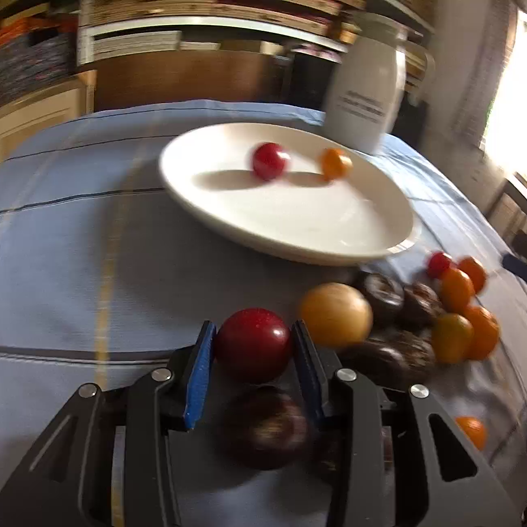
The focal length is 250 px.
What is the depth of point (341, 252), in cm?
14.2
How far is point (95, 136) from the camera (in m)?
0.318
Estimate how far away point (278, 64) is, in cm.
87.0
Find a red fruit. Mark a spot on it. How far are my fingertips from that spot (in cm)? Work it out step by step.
Where the fingertips would meet: pixel (252, 332), depth ≈ 13.1 cm
Red fruit: pixel (253, 345), depth ≈ 10.4 cm
Ahead = object depth − fingertip depth = 10.4 − 13.1 = -2.7 cm
Right of the fingertips ≈ 0.1 cm
Down from the fingertips ≈ -0.1 cm
Straight-line distance = √(ahead² + right² + down²) = √((-2.7)² + 0.1² + (-0.1)²) = 2.7 cm
